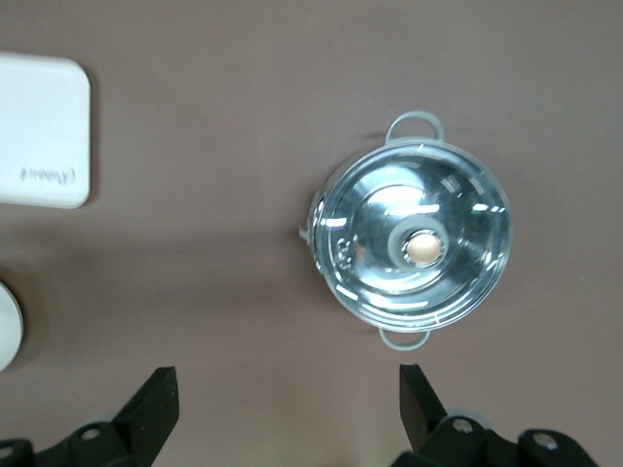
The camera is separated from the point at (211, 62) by 56.7 cm.
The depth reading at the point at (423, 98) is 56.7 cm.
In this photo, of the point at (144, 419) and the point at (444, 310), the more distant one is the point at (444, 310).
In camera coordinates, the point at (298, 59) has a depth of 56.3 cm.
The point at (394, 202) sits 56.0 cm from the camera.
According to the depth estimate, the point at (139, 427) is 11.6 cm from the camera.
